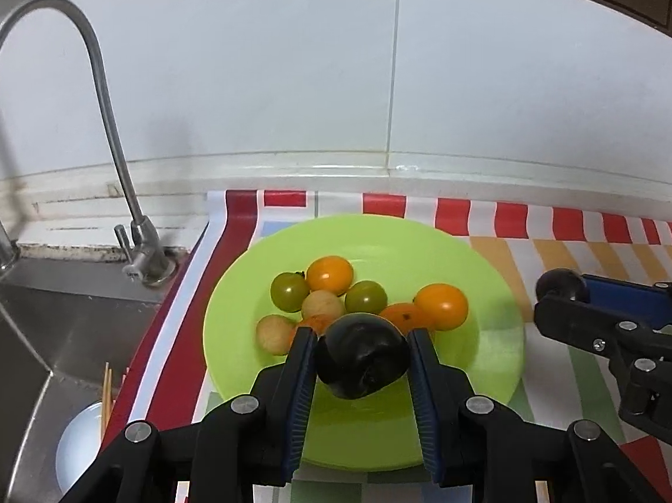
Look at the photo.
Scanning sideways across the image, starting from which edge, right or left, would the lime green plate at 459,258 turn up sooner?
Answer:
Right
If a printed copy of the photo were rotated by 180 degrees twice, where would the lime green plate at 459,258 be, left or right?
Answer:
Right
